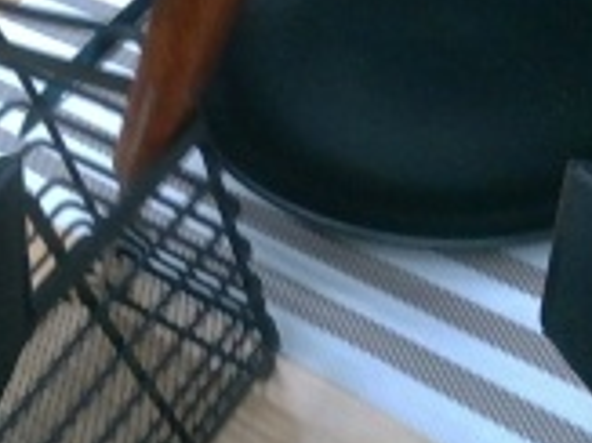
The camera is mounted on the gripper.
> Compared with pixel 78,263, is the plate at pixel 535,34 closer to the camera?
No
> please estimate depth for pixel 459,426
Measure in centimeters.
Close to 24.6 cm.
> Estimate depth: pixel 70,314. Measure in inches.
Somewhere near 11.2 in.
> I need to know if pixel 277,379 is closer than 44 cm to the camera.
Yes
